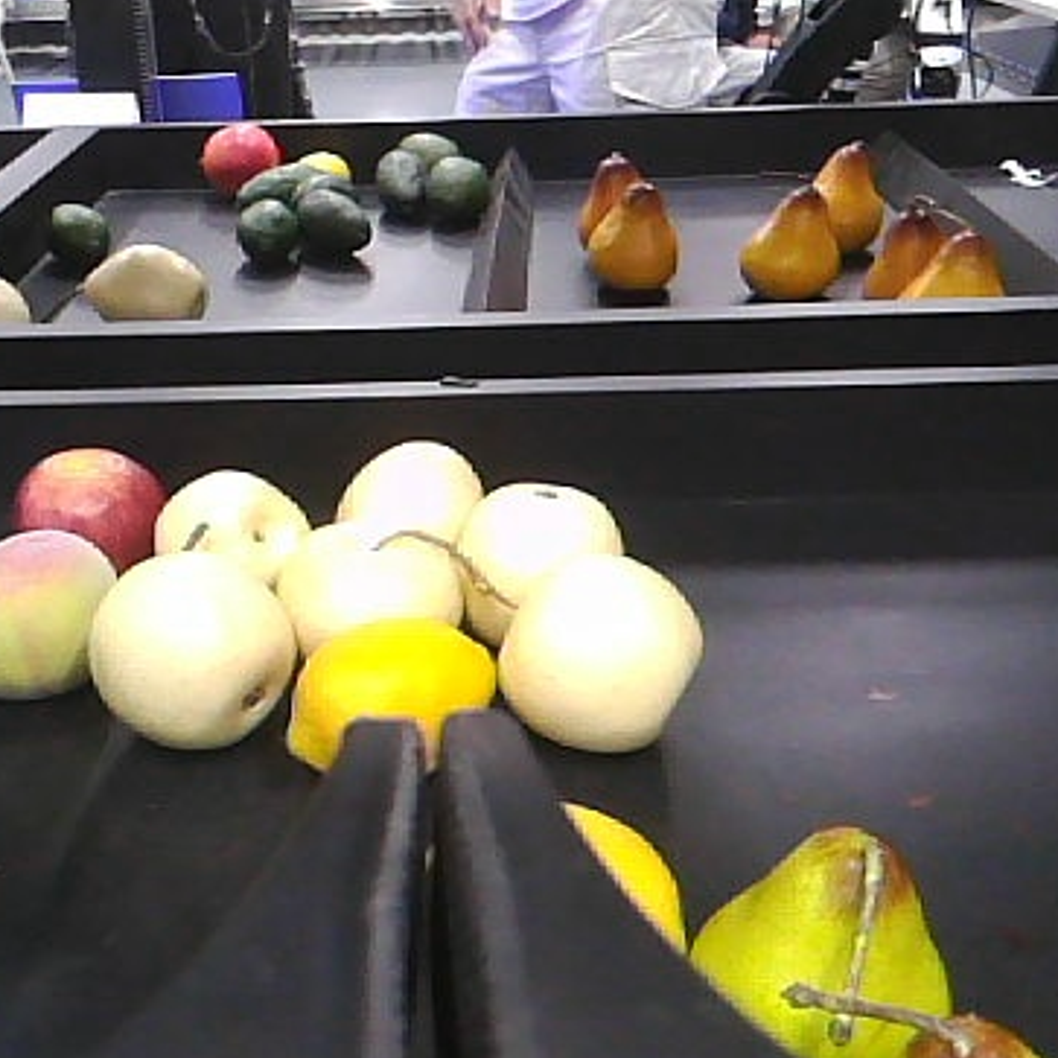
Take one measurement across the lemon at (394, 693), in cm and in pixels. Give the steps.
Actual span ~ 8.1 cm
Opposite edges: (295, 693), (494, 693)
Span in the image = 494 - 295 = 199 px
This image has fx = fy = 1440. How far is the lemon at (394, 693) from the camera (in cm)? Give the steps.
Distance from the camera = focal length * actual span / span in the image = 1440 * 8.1 / 199 = 58.6 cm
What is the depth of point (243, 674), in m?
0.596
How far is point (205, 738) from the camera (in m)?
0.605
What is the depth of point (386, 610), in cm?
62.3
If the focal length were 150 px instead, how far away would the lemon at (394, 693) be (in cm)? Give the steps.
Distance from the camera = focal length * actual span / span in the image = 150 * 8.1 / 199 = 6.1 cm
